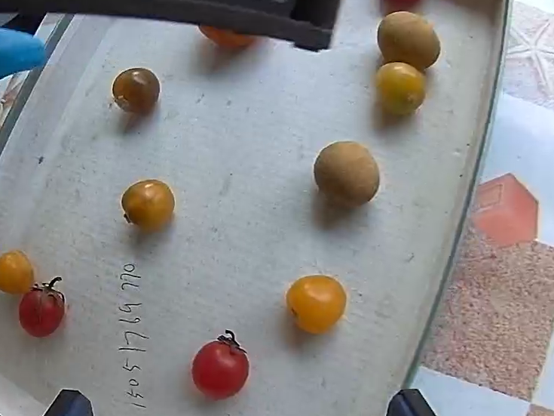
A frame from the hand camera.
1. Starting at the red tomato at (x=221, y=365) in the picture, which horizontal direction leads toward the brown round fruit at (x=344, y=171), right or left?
Right
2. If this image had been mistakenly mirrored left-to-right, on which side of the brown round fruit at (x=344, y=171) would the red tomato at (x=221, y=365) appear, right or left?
Right
